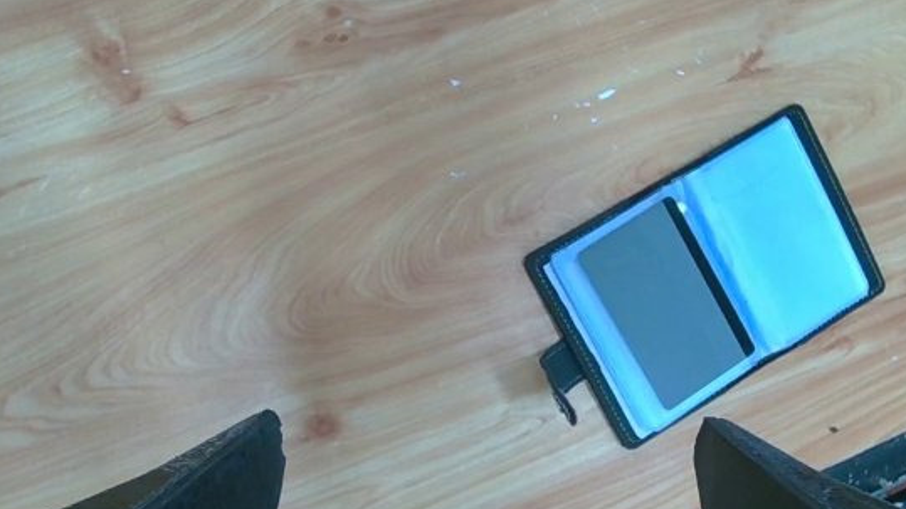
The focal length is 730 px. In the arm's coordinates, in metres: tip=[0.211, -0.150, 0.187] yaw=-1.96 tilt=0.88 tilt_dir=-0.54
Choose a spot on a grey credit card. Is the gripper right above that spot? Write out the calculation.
Grey credit card: pixel (647, 269)
Going straight down, the gripper lands at: (417, 376)
Offset right in the image ≈ 0.104 m
Offset up in the image ≈ 0.050 m
Image right, in the arm's axes = (cos(yaw), sin(yaw)) = (cos(-1.96), sin(-1.96)) = (-0.379, -0.925)
Image up, in the arm's axes = (-sin(yaw), cos(yaw)) = (0.925, -0.379)
Move = offset right × image right + offset up × image up = 0.104 × (-0.379, -0.925) + 0.050 × (0.925, -0.379) = (0.007, -0.115) m
Target = tip + move = (0.211, -0.150) + (0.007, -0.115) = (0.218, -0.265) m
Length of the move = √(0.007² + (-0.115)²) = 0.115 m
Lined up (within 0.02 m)? 0.115 ≥ 0.02, so no
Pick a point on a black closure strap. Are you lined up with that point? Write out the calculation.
Black closure strap: pixel (558, 358)
Going straight down, the gripper lands at: (417, 376)
Offset right in the image ≈ 0.065 m
Offset up in the image ≈ 0.008 m
Image right, in the arm's axes = (cos(yaw), sin(yaw)) = (cos(-1.96), sin(-1.96)) = (-0.379, -0.925)
Image up, in the arm's axes = (-sin(yaw), cos(yaw)) = (0.925, -0.379)
Move = offset right × image right + offset up × image up = 0.065 × (-0.379, -0.925) + 0.008 × (0.925, -0.379) = (-0.017, -0.063) m
Target = tip + move = (0.211, -0.150) + (-0.017, -0.063) = (0.194, -0.213) m
Length of the move = √((-0.017)² + (-0.063)²) = 0.065 m
Lined up (within 0.02 m)? 0.065 ≥ 0.02, so no
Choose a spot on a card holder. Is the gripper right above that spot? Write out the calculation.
Card holder: pixel (721, 264)
Going straight down, the gripper lands at: (417, 376)
Offset right in the image ≈ 0.141 m
Offset up in the image ≈ 0.054 m
Image right, in the arm's axes = (cos(yaw), sin(yaw)) = (cos(-1.96), sin(-1.96)) = (-0.379, -0.925)
Image up, in the arm's axes = (-sin(yaw), cos(yaw)) = (0.925, -0.379)
Move = offset right × image right + offset up × image up = 0.141 × (-0.379, -0.925) + 0.054 × (0.925, -0.379) = (-0.003, -0.151) m
Target = tip + move = (0.211, -0.150) + (-0.003, -0.151) = (0.208, -0.301) m
Length of the move = √((-0.003)² + (-0.151)²) = 0.151 m
Lined up (within 0.02 m)? 0.151 ≥ 0.02, so no
